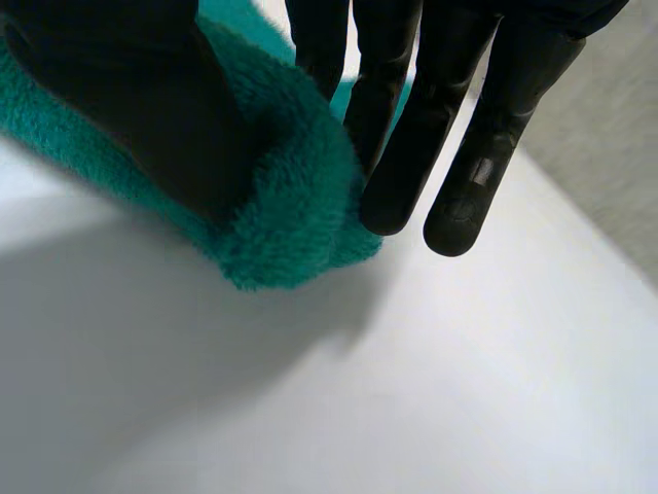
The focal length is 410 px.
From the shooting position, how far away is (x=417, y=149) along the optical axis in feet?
0.416

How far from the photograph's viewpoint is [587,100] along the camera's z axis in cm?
52.7

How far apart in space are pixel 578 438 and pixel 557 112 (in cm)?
47.8

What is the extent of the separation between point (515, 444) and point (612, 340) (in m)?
0.192

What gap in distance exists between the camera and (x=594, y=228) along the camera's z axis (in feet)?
1.821

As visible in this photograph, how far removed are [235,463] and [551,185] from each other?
22.84 inches

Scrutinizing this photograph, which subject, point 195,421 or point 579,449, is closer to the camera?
point 195,421

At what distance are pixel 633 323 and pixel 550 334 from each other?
0.191 m

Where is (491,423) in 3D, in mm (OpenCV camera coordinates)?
(75, 81, 181)

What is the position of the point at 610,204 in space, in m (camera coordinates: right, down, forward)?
(0.390, -0.054, 0.550)

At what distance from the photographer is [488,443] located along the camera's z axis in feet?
0.570

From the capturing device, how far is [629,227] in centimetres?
54.6

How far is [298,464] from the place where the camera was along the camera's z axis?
0.125 metres

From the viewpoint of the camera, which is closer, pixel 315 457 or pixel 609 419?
pixel 315 457

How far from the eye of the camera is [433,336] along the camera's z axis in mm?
192

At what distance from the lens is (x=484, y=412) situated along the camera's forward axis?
0.598 ft
